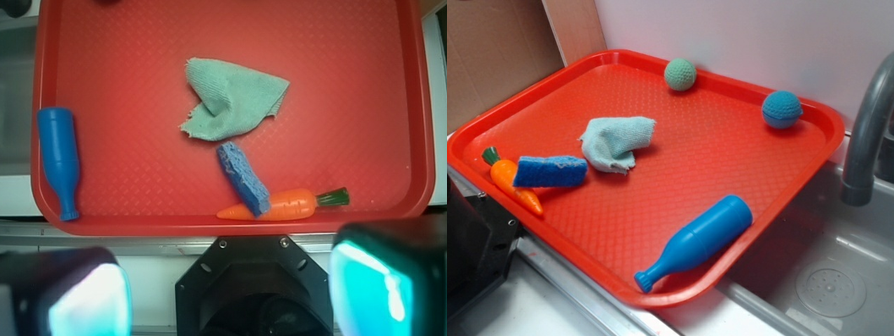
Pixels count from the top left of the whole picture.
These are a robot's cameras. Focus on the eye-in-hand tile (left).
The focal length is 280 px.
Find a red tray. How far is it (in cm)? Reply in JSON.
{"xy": [397, 86], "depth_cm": 29.3}
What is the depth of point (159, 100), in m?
0.290
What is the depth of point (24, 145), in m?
0.296
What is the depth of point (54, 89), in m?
0.287
